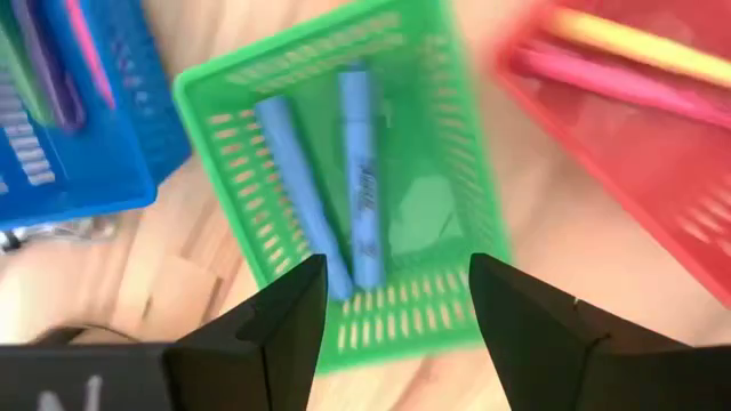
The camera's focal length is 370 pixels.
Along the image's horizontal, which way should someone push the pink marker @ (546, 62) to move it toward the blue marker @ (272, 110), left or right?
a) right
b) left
b)
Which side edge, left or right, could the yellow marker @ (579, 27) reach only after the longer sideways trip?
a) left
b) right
a)
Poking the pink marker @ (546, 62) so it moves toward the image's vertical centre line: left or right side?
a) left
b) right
b)
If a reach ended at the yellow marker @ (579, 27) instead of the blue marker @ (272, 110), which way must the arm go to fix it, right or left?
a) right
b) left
b)
